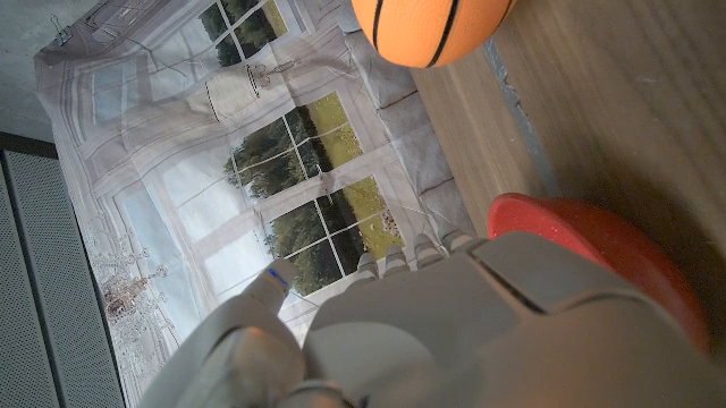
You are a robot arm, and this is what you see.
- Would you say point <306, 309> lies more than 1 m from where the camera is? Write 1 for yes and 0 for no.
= 0
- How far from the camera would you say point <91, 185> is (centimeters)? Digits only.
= 57.1
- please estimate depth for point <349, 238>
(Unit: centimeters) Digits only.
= 46.1
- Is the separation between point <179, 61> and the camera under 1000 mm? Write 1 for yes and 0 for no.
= 1
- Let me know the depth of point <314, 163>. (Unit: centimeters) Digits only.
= 49.8
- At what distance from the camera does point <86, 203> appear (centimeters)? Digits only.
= 57.6
